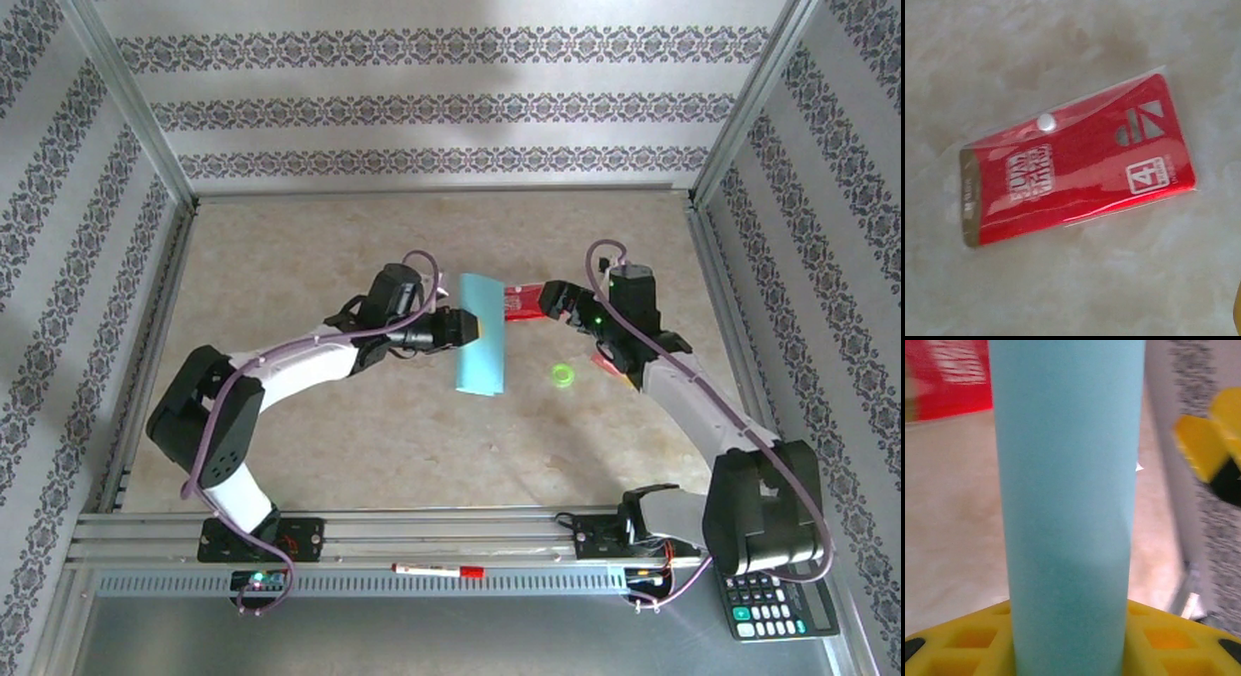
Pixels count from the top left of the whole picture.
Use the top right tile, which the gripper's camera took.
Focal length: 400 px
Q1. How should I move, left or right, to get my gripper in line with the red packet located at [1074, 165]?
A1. Right

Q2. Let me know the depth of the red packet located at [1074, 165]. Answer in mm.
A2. Approx. 257mm

